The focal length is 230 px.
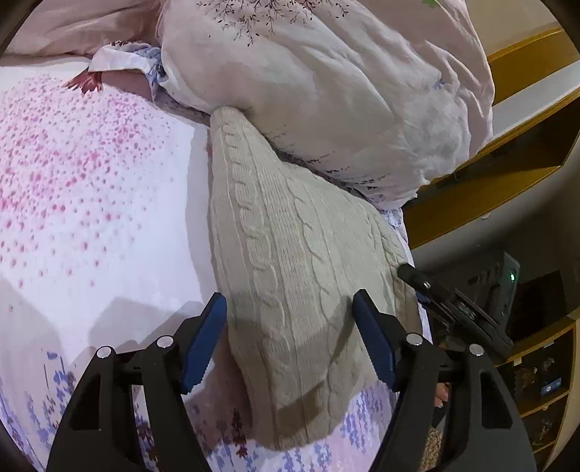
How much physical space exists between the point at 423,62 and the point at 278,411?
1.012 ft

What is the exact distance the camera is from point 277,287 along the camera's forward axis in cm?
11.7

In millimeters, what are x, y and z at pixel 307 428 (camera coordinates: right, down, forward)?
(9, 106, 93)

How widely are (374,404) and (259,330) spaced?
0.727 ft

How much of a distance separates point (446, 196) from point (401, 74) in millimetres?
1635

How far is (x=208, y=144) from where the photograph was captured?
186 mm

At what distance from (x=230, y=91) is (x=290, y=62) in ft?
0.185

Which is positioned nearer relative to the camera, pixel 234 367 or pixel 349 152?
pixel 234 367

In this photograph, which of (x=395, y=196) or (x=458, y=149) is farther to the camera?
(x=395, y=196)

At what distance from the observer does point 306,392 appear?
0.101 meters

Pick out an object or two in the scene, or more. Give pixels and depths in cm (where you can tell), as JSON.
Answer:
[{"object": "flowered bedsheet", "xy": [87, 203]}, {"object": "cream cable-knit sweater", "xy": [291, 277]}, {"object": "pale duvet", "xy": [328, 87], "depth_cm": 16.8}]

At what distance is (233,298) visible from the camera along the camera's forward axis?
0.121m

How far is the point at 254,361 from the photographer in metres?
0.107

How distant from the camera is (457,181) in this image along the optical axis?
132.5 cm

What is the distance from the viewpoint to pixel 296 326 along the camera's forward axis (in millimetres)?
112

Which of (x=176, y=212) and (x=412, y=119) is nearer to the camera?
(x=176, y=212)

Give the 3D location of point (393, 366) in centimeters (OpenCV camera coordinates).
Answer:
(3.7, 4.7, 6.6)

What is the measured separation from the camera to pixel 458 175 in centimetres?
130.3
